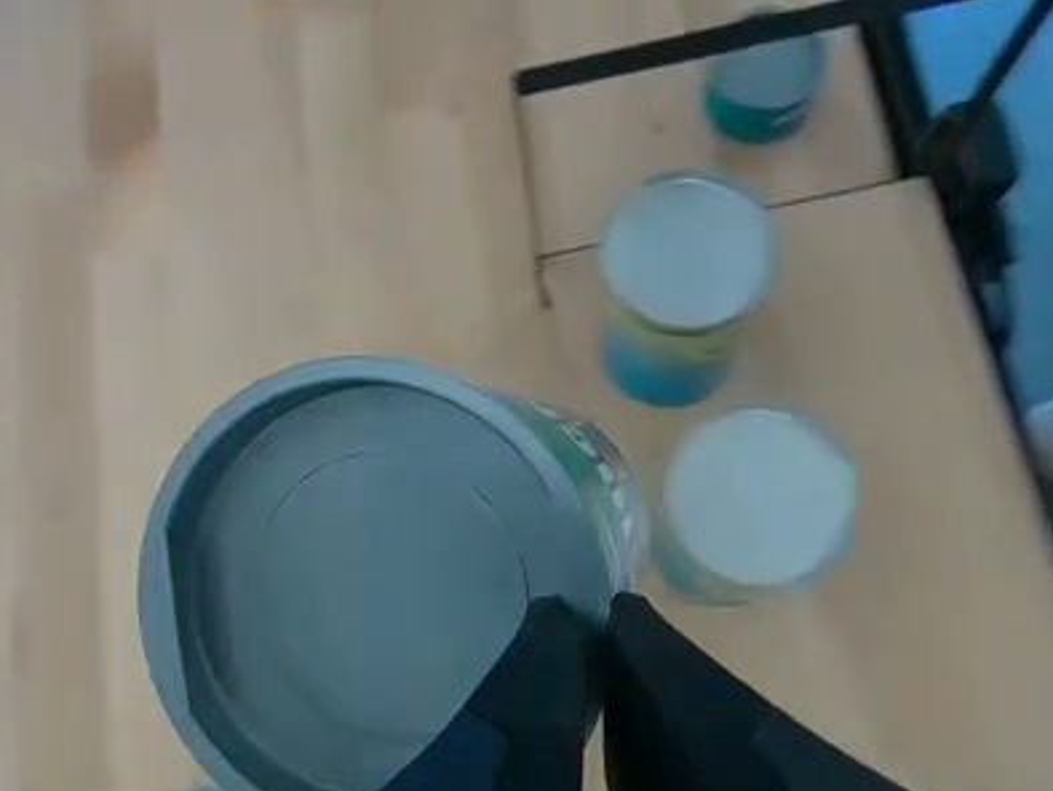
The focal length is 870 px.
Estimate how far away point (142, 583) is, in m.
0.122
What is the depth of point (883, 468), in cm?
40.7
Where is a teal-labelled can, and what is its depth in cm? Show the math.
Pixel: (768, 76)
Opposite edges: (704, 107), (821, 82)
Size in the image = sqrt((821 - 704)^2 + (107 - 82)^2) = 120 px
Actual size: about 6.3 cm
Depth = focal length * actual size / size in the image = 870 * 6.3 / 120 = 45.7 cm
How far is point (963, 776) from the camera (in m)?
0.374
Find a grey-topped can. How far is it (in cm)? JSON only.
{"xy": [394, 501], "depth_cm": 12.0}
